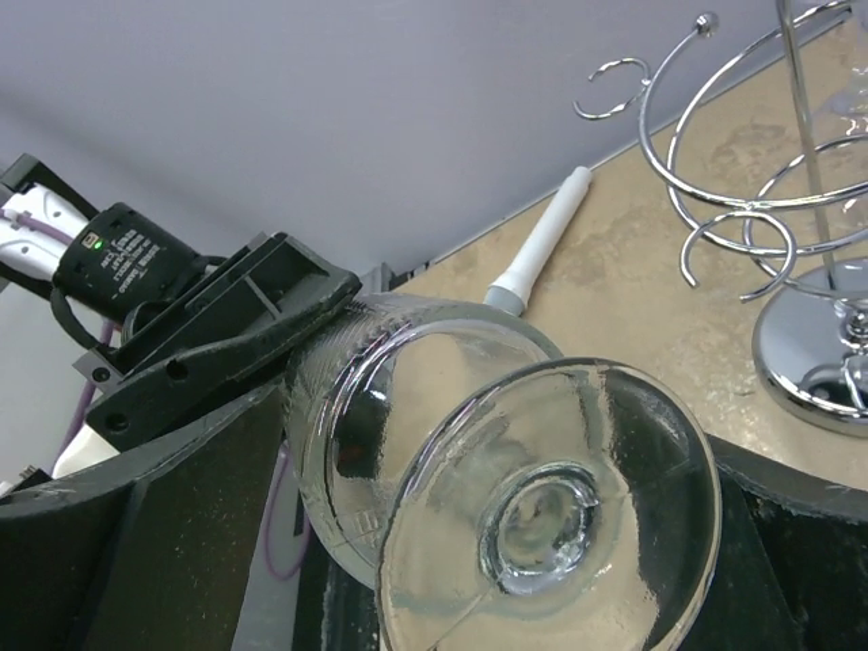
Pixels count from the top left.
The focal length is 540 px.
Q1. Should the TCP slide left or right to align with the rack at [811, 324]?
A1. Right, I think.

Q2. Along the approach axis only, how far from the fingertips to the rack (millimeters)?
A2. About 182 millimeters along the axis.

